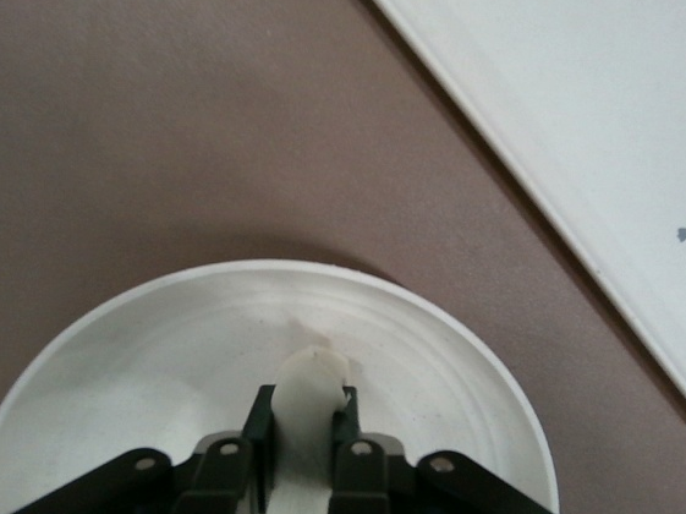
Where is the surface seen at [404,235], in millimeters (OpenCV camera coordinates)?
(21, -7, 167)

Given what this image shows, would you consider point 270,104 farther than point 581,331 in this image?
No

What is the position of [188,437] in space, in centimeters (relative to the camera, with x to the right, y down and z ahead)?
(-5.5, 6.5, 16.9)

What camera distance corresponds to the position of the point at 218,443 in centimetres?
12.0

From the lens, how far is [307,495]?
0.133 m

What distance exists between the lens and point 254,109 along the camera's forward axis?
0.156 metres

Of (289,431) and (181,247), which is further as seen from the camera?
(181,247)

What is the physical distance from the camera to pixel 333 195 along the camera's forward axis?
0.162 metres

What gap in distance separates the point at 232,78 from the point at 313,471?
0.406ft

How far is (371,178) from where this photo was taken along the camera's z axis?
163mm

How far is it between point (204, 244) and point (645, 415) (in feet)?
0.589

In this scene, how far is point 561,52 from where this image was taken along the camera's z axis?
0.160 meters

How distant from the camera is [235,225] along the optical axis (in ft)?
0.531

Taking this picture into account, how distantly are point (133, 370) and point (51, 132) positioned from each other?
3.28 inches

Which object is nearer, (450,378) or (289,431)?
(289,431)

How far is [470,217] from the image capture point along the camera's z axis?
0.550 feet

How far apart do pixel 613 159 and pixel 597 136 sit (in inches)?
0.41

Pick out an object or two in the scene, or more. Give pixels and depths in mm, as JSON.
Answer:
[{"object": "small pale bun", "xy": [307, 371], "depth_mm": 138}]
